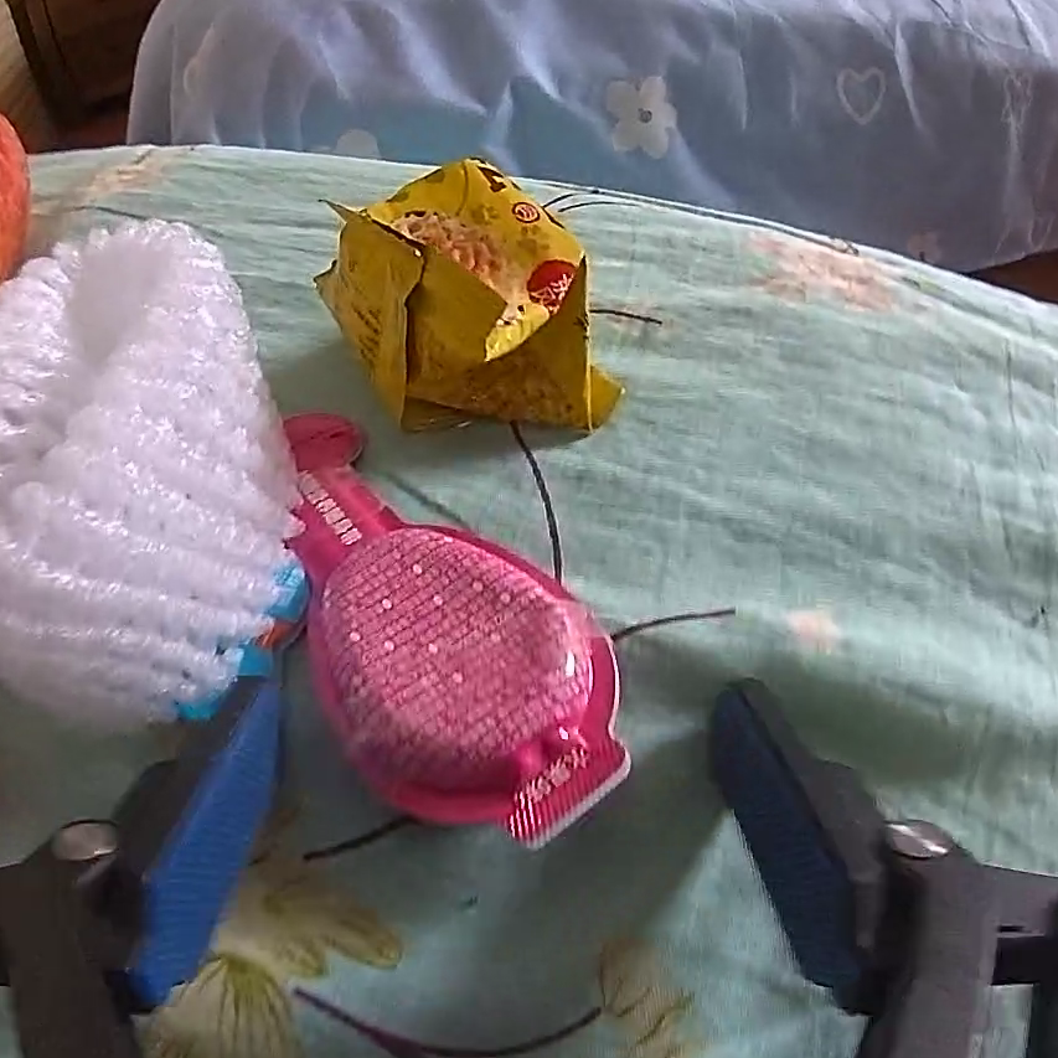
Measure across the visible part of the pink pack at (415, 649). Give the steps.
Actual span ≈ 4.1 cm
Opposite edges: (343, 745), (495, 546)
Span in the image = √((495 − 343)² + (745 − 546)²) = 250 px
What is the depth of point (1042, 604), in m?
0.120
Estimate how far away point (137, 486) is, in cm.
8.7
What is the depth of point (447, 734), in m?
0.106
